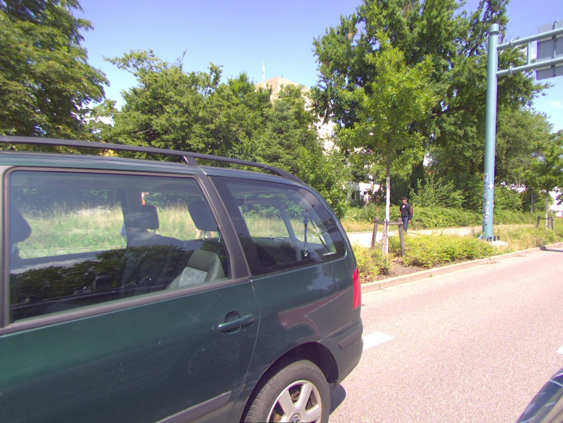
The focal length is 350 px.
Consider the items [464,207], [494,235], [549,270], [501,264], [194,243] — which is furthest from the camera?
[464,207]

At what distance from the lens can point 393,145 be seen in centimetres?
849

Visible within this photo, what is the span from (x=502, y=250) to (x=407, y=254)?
4.91 metres

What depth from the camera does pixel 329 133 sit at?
8831 mm

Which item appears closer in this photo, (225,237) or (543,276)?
(225,237)

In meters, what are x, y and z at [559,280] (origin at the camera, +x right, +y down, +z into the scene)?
(5.96, 1.41, 7.55)

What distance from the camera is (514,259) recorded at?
1045 centimetres

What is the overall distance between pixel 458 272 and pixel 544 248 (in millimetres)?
7747

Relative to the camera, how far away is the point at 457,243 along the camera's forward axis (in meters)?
9.63

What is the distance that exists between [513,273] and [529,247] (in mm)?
5945

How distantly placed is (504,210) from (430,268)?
25661 millimetres

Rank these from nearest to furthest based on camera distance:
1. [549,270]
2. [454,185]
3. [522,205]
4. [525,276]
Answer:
1. [525,276]
2. [549,270]
3. [454,185]
4. [522,205]

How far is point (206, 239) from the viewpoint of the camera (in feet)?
10.8

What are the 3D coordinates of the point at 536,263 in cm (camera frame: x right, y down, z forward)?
(703, 138, 970)

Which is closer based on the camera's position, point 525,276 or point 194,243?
point 194,243

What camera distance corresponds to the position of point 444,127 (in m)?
23.0

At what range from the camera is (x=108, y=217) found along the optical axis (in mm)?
1537

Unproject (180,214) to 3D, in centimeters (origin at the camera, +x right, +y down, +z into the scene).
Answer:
(-47, 1, 162)

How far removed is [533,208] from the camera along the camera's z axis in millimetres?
36406

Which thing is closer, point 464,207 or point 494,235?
point 494,235

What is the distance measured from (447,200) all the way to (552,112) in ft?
118

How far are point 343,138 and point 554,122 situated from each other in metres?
50.3

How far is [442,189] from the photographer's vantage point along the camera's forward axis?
2594 centimetres
